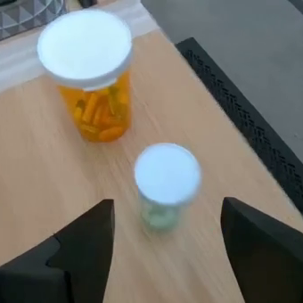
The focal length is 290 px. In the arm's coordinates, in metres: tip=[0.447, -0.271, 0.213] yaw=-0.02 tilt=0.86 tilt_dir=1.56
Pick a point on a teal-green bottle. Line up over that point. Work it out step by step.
Teal-green bottle: pixel (164, 189)
Spot straight below the gripper: (171, 209)
Error right in the picture ≈ -0.003 m
Error up in the picture ≈ 0.006 m
Picture right, in the arm's axes = (cos(yaw), sin(yaw)) = (cos(-0.02), sin(-0.02)) = (1.000, -0.020)
Picture up, in the arm's axes = (-sin(yaw), cos(yaw)) = (0.020, 1.000)
Move = error right · picture right + error up · picture up = -0.003 · (1.000, -0.020) + 0.006 · (0.020, 1.000) = (-0.003, 0.006) m
Goal = tip + move = (0.447, -0.271) + (-0.003, 0.006) = (0.444, -0.265) m
Distance to move = √((-0.003)² + 0.006²) = 0.007 m
Lined up already (within 0.02 m)? 0.007 < 0.02, so yes
